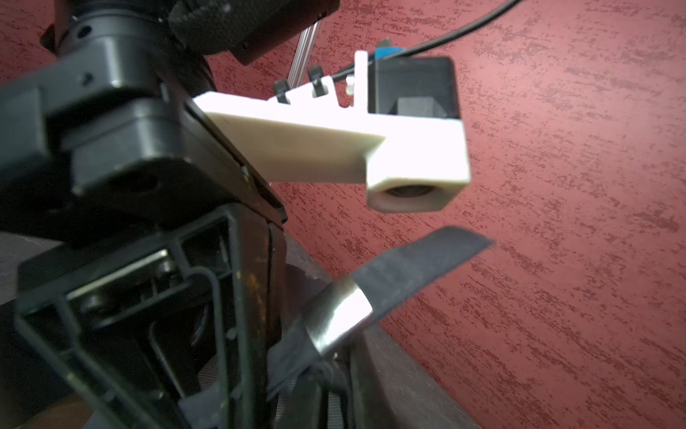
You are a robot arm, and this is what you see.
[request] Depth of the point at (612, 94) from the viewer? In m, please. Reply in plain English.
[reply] Somewhere near 0.361 metres.
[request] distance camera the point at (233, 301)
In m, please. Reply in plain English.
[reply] Maybe 0.069 metres.
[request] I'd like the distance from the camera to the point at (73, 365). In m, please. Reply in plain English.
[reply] Maybe 0.063 metres.
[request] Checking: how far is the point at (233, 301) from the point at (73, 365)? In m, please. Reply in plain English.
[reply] Somewhere around 0.043 metres.
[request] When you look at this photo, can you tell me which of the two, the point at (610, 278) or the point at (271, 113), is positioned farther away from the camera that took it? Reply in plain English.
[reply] I'd go with the point at (610, 278).
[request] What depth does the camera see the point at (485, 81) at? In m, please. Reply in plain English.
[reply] Estimated at 0.461 metres.
